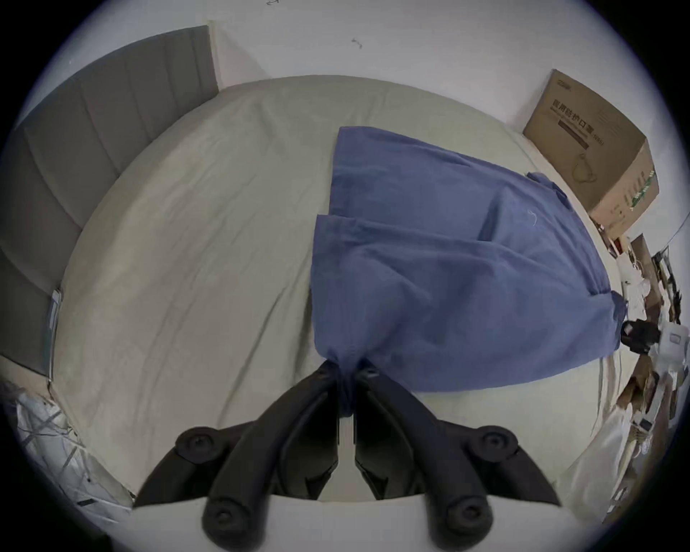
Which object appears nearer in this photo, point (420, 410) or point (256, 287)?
point (420, 410)

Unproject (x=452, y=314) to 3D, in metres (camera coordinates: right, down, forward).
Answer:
(0.086, 0.030, 0.148)

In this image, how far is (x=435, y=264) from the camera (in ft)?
0.54

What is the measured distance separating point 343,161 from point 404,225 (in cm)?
12.0

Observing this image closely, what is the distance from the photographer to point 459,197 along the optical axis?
215mm

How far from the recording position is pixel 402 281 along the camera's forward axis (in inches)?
6.04

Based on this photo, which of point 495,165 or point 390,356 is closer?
point 390,356

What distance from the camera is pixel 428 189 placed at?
21.5cm

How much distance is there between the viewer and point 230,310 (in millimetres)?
142

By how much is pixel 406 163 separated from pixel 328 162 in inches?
4.00

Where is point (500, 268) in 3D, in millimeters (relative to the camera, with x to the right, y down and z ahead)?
(155, -9, 166)

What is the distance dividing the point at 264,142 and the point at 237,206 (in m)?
0.14

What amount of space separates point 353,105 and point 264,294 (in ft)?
1.48

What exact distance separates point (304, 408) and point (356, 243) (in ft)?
0.44

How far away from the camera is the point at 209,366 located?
12.1cm

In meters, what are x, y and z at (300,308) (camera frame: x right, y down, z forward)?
(-0.033, 0.024, 0.148)

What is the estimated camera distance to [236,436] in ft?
0.16

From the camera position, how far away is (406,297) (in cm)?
14.9

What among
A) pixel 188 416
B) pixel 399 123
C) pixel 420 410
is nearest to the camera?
pixel 420 410

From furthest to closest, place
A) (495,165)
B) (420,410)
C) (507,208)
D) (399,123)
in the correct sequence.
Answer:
(399,123) > (495,165) > (507,208) > (420,410)

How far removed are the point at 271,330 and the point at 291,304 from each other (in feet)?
0.08

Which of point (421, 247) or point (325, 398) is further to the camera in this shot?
point (421, 247)

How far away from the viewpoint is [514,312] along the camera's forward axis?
150mm
